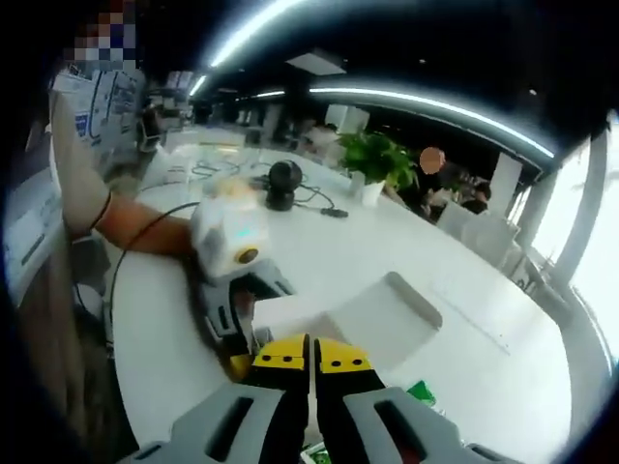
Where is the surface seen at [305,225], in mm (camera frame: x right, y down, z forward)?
(-37, -32, 528)

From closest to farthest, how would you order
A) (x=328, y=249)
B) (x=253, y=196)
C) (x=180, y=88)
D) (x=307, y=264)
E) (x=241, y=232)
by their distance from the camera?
(x=241, y=232) → (x=307, y=264) → (x=328, y=249) → (x=253, y=196) → (x=180, y=88)

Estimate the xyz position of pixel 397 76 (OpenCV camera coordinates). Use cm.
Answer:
(130.5, -268.4, 242.9)

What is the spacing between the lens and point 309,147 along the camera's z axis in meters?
3.271

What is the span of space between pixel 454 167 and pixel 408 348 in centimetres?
458.2

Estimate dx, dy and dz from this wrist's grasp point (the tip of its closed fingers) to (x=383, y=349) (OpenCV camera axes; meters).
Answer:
(0.044, 0.041, 0.025)

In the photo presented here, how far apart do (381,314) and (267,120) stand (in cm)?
522.1

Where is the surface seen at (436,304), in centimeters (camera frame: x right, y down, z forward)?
(25.3, 14.3, 37.4)

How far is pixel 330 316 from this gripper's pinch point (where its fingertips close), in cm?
6.3

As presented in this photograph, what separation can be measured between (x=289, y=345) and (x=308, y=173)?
3.644ft

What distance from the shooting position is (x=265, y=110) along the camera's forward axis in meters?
4.136

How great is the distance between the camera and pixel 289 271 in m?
0.352

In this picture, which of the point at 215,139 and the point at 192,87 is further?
the point at 192,87

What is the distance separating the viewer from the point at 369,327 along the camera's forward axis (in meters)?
0.172

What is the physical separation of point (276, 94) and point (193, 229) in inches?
204.47

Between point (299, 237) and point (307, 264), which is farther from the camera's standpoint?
point (299, 237)

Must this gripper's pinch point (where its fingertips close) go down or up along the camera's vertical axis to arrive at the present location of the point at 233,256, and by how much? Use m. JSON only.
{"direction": "up", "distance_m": 0.038}

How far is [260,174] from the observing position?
0.867 metres

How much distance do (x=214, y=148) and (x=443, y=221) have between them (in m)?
1.421

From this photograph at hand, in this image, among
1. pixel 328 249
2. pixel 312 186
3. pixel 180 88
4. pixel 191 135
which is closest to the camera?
pixel 328 249

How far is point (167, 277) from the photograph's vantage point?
243 millimetres

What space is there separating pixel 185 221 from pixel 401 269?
0.466 meters

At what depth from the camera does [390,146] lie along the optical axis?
0.699m

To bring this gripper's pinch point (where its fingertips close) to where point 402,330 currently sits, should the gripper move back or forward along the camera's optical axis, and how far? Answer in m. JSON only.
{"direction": "forward", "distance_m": 0.035}

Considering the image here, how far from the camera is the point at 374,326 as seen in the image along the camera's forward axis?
0.172 meters

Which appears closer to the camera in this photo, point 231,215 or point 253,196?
point 231,215

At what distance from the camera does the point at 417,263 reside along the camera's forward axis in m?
0.520
